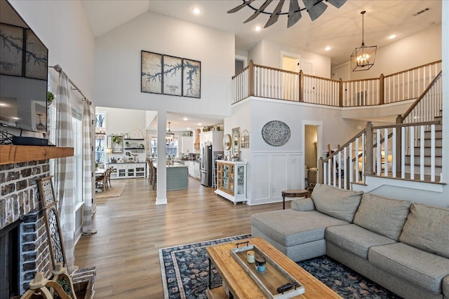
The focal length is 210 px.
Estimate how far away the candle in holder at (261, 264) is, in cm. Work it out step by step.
Opposite edges: (260, 256), (260, 273)
True size ≈ 13.9 cm
Size in pixels = 273 - 256 = 17 px
Depth = focal length × true size / size in pixels = 210 × 13.9 / 17 = 171.7 cm
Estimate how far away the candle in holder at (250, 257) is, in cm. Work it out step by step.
Opposite edges: (251, 250), (251, 263)
True size ≈ 12.4 cm
Size in pixels = 263 - 250 = 13 px
Depth = focal length × true size / size in pixels = 210 × 12.4 / 13 = 200.3 cm
